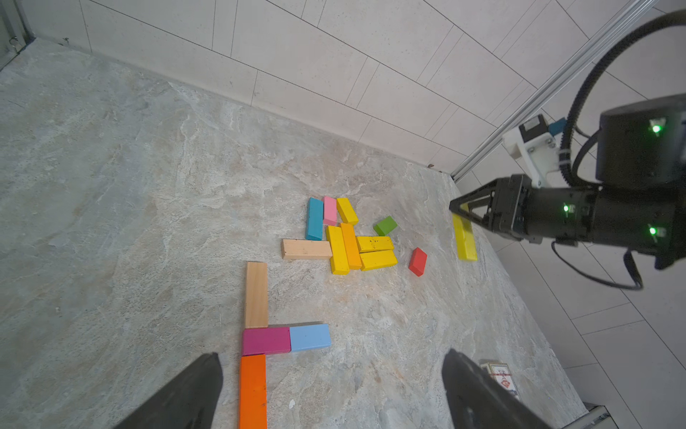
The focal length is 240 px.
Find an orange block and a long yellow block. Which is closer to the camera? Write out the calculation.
Orange block: pixel (253, 364), depth ≈ 27.8 cm
Long yellow block: pixel (334, 233), depth ≈ 44.9 cm
Depths: 27.8 < 44.9
Answer: orange block
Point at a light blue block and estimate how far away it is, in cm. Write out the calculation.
Position in the image: (311, 337)
Edges: (290, 339), (330, 335)
Apparent span = sqrt((330 - 290)^2 + (339 - 335)^2) = 40 px
Physical span ≈ 5.5 cm
Depth = focal length * physical span / apparent span = 240 * 5.5 / 40 = 33.0 cm
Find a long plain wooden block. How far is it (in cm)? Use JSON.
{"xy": [255, 276], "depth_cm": 33.4}
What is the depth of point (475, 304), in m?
0.533
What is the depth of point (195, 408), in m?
0.077
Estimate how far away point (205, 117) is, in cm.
46.8
